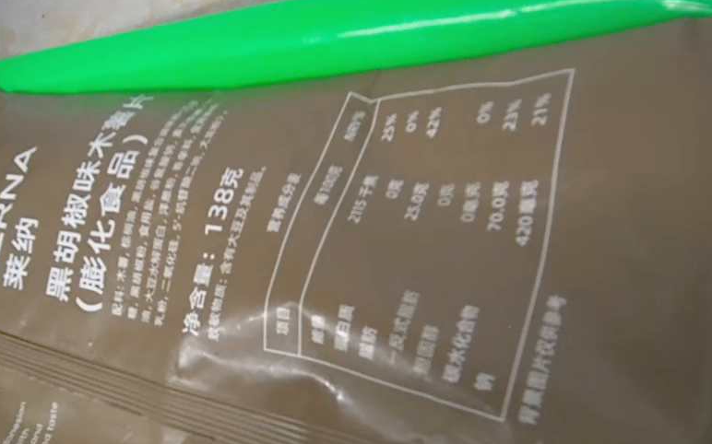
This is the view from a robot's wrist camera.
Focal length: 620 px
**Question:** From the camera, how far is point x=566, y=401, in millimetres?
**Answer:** Around 127 millimetres.

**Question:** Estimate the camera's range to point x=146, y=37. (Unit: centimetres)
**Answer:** Around 21.9 centimetres.

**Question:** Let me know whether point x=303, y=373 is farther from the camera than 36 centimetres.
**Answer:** Nope.

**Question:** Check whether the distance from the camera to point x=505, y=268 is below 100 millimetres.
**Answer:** Nope.

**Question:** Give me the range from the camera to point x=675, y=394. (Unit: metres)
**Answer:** Around 0.122 metres.

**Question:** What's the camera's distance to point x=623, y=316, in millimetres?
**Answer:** Around 128 millimetres.

